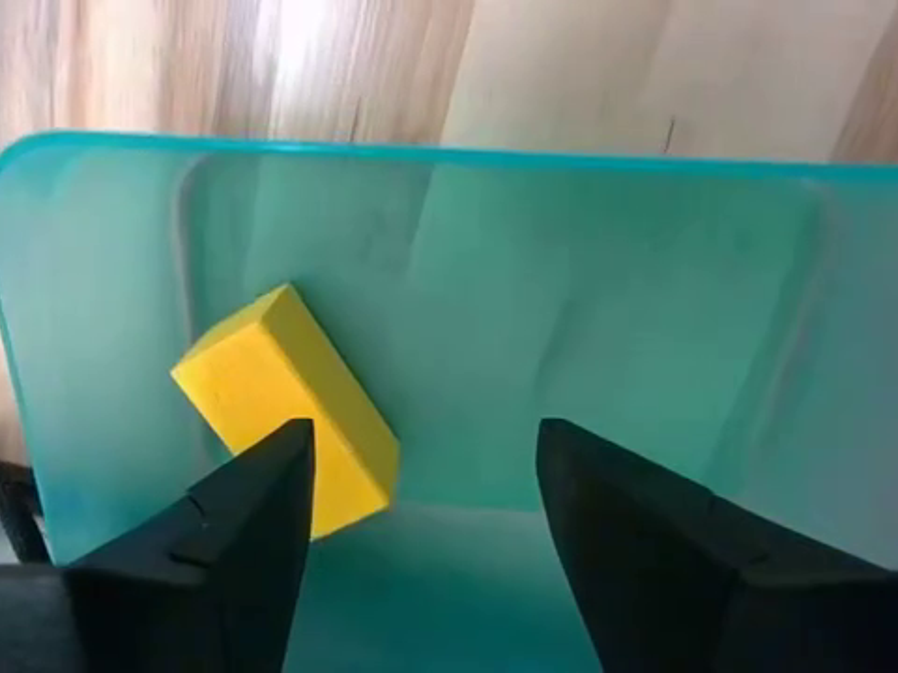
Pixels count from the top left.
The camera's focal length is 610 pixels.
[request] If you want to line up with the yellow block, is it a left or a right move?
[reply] left
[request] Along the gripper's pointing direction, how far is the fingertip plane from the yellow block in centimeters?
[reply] 4.3 centimeters
